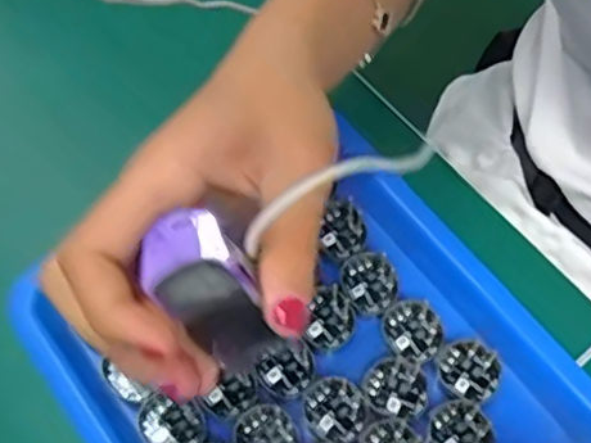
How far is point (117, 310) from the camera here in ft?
0.708

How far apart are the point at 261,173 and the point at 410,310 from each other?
0.399 ft

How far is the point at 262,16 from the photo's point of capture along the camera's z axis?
29.3cm

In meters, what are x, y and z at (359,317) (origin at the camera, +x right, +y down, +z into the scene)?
(0.028, 0.043, 0.331)

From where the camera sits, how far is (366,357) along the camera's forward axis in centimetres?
32.4

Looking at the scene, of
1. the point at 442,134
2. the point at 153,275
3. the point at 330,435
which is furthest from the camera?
the point at 442,134

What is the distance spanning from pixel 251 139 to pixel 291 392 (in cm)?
12.6

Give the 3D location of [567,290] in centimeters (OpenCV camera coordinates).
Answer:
(12.8, 3.3, 34.5)

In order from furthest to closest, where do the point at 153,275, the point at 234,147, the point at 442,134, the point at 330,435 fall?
1. the point at 442,134
2. the point at 330,435
3. the point at 234,147
4. the point at 153,275

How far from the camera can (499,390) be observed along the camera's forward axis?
31.2 cm

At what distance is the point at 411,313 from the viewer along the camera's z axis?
0.330m

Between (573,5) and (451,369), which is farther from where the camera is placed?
(451,369)

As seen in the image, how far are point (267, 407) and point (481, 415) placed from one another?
8.9 centimetres

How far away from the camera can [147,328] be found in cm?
21.6

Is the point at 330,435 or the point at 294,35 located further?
the point at 330,435

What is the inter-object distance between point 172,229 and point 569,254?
21.7 centimetres

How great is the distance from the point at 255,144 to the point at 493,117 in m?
0.230

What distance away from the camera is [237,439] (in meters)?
0.309

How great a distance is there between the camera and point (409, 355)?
1.061 ft

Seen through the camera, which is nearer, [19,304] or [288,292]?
[288,292]

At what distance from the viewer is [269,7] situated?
299 millimetres

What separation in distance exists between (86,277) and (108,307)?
11mm

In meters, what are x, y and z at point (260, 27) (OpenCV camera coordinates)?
(-0.013, -0.074, 0.289)
